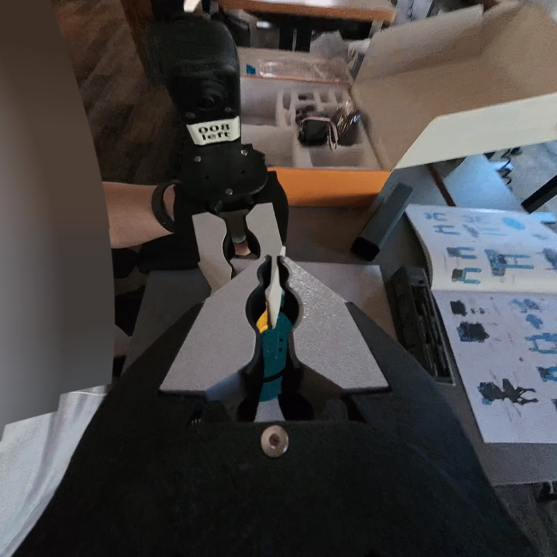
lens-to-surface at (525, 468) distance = 27.8 cm.
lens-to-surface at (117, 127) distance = 174.8 cm.
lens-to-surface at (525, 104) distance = 32.6 cm.
